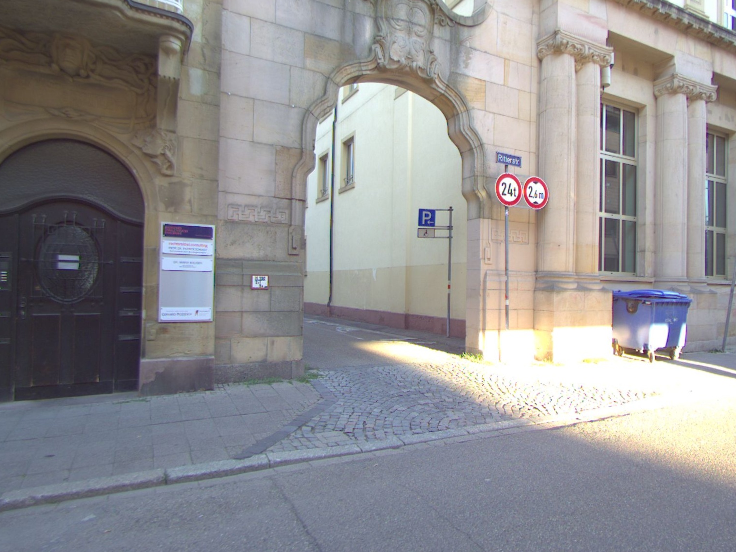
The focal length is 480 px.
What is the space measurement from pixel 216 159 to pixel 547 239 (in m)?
5.98

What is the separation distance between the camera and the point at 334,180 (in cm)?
1874

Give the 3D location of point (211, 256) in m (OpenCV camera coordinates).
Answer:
(-2.02, -0.24, 6.35)

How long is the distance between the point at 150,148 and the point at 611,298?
8.77 meters

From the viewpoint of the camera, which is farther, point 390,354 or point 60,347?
point 390,354

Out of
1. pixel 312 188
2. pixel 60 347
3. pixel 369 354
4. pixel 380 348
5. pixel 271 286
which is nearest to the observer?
pixel 60 347

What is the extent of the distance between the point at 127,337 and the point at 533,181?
23.3 feet

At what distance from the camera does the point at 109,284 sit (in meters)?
6.15

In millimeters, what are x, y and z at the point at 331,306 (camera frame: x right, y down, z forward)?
(-1387, 1136, 18663)

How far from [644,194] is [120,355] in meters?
10.9

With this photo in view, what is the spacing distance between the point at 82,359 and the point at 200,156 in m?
2.80

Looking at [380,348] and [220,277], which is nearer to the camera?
[220,277]

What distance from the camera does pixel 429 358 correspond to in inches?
340

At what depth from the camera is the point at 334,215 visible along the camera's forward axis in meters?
18.7

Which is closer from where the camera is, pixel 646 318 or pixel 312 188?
pixel 646 318

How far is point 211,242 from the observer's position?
6.38 metres

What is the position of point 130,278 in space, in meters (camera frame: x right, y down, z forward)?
(-2.98, 0.04, 6.21)

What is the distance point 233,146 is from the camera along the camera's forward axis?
22.5 feet

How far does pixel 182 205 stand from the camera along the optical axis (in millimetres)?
6219

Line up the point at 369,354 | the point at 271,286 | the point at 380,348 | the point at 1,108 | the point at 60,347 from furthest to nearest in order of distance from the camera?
1. the point at 380,348
2. the point at 369,354
3. the point at 271,286
4. the point at 60,347
5. the point at 1,108

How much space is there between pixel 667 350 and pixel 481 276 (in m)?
4.42

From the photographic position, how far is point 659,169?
1068cm

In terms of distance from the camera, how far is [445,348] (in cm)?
959
